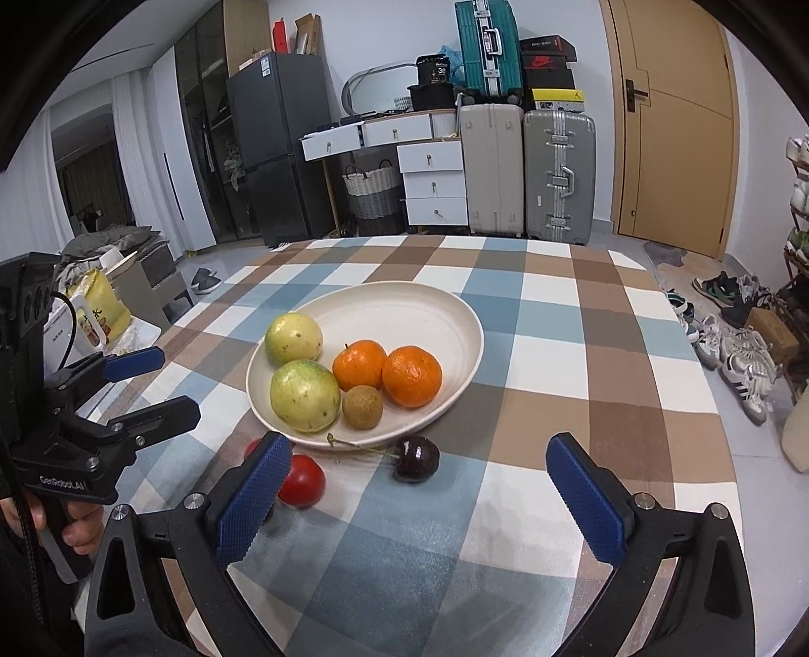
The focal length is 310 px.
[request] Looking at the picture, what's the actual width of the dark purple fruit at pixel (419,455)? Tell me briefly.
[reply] Roughly 2.3 centimetres.
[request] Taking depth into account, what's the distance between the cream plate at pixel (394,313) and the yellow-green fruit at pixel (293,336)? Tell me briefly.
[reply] 10.7 centimetres or so.
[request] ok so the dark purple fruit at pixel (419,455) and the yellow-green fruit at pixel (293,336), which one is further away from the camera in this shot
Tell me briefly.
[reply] The yellow-green fruit is further away.
